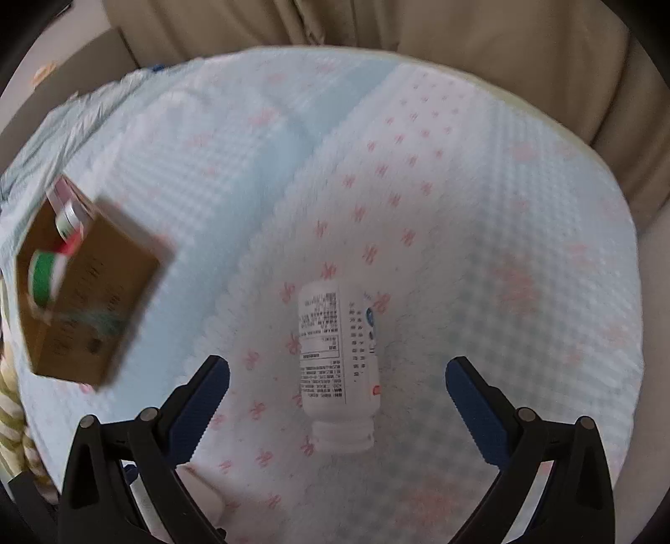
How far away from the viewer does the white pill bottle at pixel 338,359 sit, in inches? about 5.2 inches
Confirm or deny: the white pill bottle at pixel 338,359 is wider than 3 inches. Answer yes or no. no
